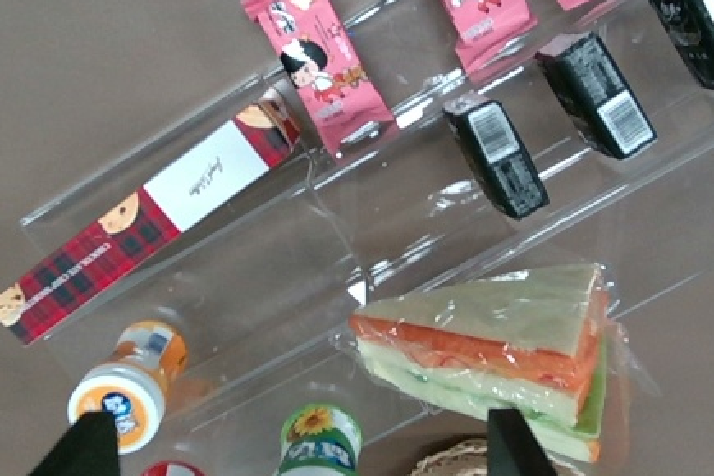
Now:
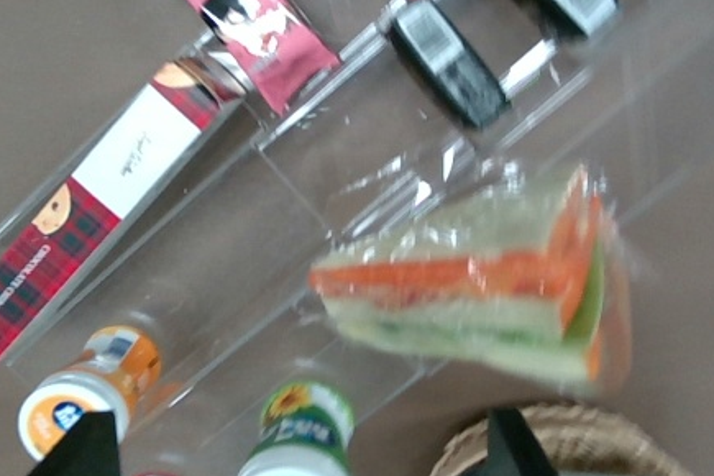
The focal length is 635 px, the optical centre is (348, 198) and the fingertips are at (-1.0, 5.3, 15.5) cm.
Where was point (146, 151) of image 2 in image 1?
[216, 178]
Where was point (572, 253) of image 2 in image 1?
[589, 355]
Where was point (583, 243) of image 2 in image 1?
[595, 342]
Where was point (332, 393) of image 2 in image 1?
[349, 418]
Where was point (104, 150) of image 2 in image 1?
[177, 169]
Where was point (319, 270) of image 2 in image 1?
[361, 315]
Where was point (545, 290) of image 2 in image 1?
[567, 386]
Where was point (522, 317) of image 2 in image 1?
[543, 402]
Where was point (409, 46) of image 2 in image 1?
[473, 138]
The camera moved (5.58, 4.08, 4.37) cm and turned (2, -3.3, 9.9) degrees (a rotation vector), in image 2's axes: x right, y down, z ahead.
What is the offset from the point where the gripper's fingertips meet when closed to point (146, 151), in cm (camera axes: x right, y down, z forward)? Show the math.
Match in image 1: (216, 178)
Lens distortion: small
With the camera's turn undone = (216, 178) rotated by (-2, 3.3, -9.9) degrees = (254, 220)
Shift in x = 254 - 146 = 108 px
Pixels from centre = 254 - 348 = -94 px
Depth = (focal length * move right - pixels from centre * move ahead) / shift = (635 * 5.58 - (-94) * 4.37) / 108 = (3543.3 - (-410.78)) / 108 = 3954.08 / 108 = 36.6 cm
Right of the camera = (x - centre x) * depth / focal length = (146 - 348) * 36.6 / 635 = -11.6 cm
Down from the camera = (y - centre y) * depth / focal length = (151 - 198) * 36.6 / 635 = -2.7 cm
From the fingertips = (right, down, depth) - fingertips = (-11.6, -2.7, 36.6) - (-1.0, 5.3, 15.5) = (-10.6, -8.0, 21.1) cm
Between the fingers? no
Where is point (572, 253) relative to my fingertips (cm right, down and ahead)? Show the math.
Match in image 1: (589, 355)
Lens distortion: small
With the camera's turn undone = (589, 355) rotated by (-2, 3.3, -9.9) degrees = (660, 334)
Shift in x = 660 - 572 = 88 px
Pixels from centre = 660 - 348 = 312 px
Depth = (focal length * move right - pixels from centre * move ahead) / shift = (635 * 5.58 - 312 * 4.37) / 88 = (3543.3 - 1363.44) / 88 = 2179.86 / 88 = 24.8 cm
Right of the camera = (x - centre x) * depth / focal length = (572 - 348) * 24.8 / 635 = 8.7 cm
Down from the camera = (y - centre y) * depth / focal length = (253 - 198) * 24.8 / 635 = 2.1 cm
From the fingertips = (right, down, depth) - fingertips = (8.7, 2.1, 24.8) - (-1.0, 5.3, 15.5) = (9.7, -3.2, 9.3) cm
Between the fingers? no
